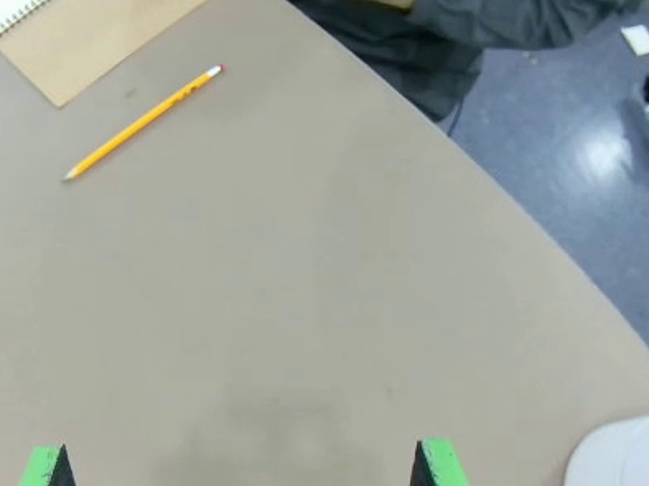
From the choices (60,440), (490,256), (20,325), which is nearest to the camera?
(60,440)

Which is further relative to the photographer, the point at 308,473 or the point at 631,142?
the point at 631,142

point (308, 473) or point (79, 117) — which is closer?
point (308, 473)

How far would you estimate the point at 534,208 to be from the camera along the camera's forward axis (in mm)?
1545

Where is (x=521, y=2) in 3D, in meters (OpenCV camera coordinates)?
(0.204, -0.245, 0.556)

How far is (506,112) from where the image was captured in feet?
5.405

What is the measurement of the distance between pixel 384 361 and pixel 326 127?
21.4 centimetres

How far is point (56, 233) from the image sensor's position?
18.72 inches

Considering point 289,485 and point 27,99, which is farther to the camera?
point 27,99

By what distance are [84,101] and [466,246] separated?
373 millimetres

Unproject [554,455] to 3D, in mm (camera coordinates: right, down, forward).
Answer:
(194, 170, 448)

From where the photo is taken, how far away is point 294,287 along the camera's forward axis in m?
0.478

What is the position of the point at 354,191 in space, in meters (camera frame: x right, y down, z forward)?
(0.027, -0.044, 0.514)

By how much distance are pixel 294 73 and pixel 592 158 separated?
1.348 m

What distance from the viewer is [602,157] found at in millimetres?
1634

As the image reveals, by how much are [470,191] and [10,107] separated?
0.441 metres

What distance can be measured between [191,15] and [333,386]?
390 millimetres

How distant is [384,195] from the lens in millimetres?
516

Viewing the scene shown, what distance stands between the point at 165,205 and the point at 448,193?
246 millimetres

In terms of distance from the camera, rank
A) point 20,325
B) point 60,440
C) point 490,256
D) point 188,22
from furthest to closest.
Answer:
point 188,22
point 490,256
point 20,325
point 60,440

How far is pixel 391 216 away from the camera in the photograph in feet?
1.672

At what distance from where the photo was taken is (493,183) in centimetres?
53.2

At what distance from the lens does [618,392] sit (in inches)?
18.61
